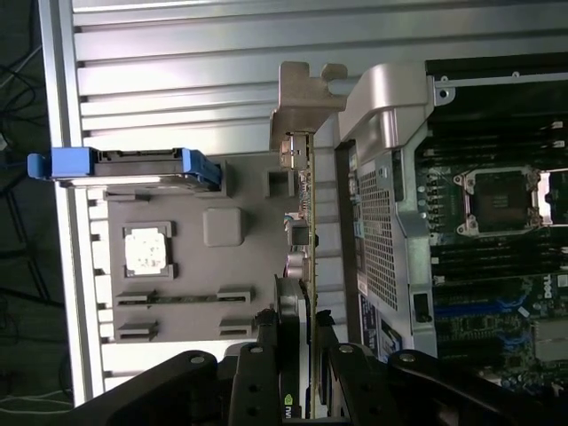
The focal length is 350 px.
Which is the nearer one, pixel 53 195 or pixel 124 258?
pixel 124 258

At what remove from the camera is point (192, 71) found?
0.402 m

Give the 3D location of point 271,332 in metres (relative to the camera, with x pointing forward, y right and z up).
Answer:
(0.123, -0.004, -0.041)

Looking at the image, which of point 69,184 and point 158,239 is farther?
point 158,239

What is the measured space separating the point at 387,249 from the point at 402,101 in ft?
0.367

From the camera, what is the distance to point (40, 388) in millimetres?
1234

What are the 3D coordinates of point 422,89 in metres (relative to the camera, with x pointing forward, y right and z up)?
(0.234, 0.094, 0.087)

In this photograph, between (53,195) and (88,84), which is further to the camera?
(53,195)

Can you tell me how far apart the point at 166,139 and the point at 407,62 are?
0.278m

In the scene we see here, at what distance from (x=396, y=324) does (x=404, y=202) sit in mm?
95

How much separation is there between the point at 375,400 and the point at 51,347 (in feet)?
4.867

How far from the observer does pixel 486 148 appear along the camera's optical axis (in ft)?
1.264

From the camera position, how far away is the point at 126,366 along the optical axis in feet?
1.333

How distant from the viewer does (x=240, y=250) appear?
39.9cm

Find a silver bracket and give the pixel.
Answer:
(306, 93)

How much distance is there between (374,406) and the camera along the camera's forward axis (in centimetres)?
7.8

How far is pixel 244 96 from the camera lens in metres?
0.403

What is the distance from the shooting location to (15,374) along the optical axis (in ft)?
4.053
